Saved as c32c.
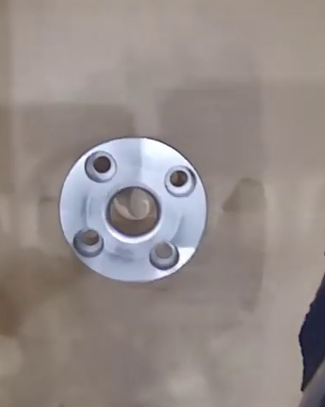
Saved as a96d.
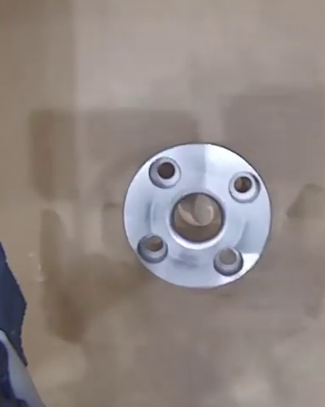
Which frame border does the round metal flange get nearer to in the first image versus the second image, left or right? Left
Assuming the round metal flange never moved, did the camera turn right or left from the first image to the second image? Left
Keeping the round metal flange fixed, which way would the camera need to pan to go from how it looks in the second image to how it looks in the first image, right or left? Right
